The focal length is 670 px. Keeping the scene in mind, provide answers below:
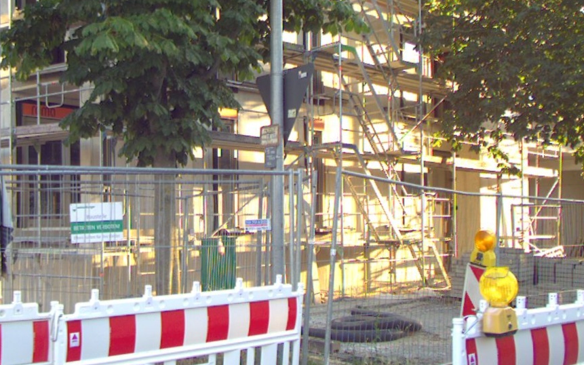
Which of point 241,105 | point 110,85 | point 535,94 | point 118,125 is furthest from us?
point 535,94

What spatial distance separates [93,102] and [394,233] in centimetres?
1353

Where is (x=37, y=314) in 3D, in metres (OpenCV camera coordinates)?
(-4.80, 2.41, 12.08)

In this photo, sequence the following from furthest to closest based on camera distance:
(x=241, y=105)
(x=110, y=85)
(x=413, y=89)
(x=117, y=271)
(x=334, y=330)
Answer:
1. (x=413, y=89)
2. (x=117, y=271)
3. (x=334, y=330)
4. (x=241, y=105)
5. (x=110, y=85)

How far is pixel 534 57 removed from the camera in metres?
15.1

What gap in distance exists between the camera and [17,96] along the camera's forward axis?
11.3m

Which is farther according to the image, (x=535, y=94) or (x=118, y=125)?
(x=535, y=94)

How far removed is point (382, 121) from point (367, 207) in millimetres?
3732

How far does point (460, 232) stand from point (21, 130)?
53.4 feet

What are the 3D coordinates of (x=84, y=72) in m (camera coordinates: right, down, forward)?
(-2.31, -1.20, 7.33)

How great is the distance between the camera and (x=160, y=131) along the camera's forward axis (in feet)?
24.4

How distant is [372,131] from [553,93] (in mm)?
3648

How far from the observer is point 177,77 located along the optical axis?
24.0 feet

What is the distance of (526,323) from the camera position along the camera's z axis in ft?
39.1

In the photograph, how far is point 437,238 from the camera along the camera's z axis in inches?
823

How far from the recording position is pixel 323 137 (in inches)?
679

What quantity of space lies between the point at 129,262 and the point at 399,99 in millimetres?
11090

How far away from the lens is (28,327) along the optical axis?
1095 centimetres

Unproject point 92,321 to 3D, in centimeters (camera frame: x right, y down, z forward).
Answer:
(-360, 243, 1177)

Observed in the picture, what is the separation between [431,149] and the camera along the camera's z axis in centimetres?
2010

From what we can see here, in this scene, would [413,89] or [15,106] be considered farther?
[413,89]

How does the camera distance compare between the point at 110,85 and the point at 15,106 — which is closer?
the point at 110,85

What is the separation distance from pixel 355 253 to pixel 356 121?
3.28m
